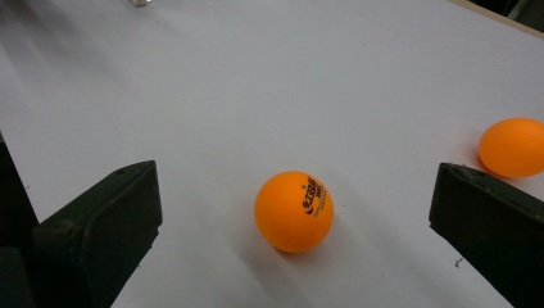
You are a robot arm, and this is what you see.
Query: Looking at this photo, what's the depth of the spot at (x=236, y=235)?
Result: Around 15.5 cm.
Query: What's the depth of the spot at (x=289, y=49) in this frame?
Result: 27.0 cm or so.
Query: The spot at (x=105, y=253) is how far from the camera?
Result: It's roughly 6.0 cm from the lens.
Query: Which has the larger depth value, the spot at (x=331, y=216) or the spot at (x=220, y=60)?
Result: I'd go with the spot at (x=220, y=60).
